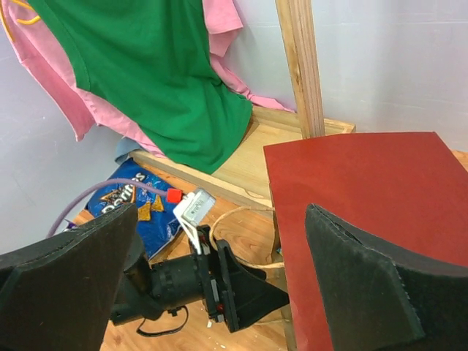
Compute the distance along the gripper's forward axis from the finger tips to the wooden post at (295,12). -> Approximately 0.254 m.
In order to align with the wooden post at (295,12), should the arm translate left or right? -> Right.
